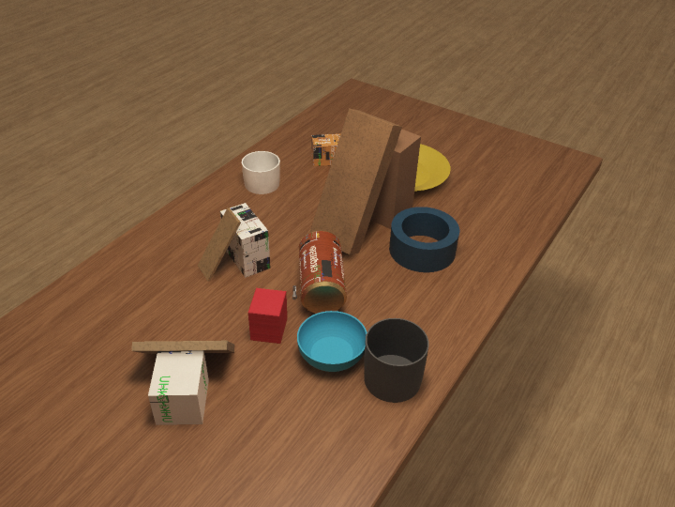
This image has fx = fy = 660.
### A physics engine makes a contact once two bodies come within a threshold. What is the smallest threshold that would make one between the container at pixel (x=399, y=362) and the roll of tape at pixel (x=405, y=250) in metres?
0.180 m.

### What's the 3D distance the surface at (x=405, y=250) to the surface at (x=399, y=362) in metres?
0.204 m.

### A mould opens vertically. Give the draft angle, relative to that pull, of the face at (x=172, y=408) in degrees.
0°.

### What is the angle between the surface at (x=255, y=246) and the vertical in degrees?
0°.

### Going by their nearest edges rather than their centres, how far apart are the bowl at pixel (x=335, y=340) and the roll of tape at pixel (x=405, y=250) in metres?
0.165 m.

